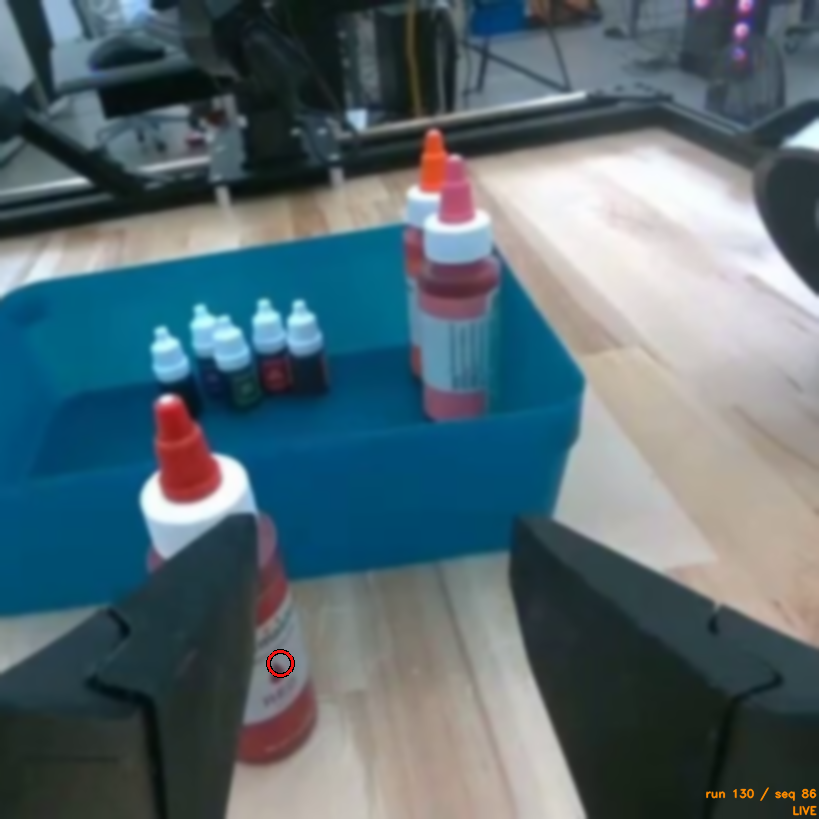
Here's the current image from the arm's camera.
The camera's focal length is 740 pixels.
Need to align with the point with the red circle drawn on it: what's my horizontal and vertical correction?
left by 2.0 centimeters, down by 8.2 centimeters
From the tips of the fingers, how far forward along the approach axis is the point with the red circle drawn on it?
about 7.2 centimeters
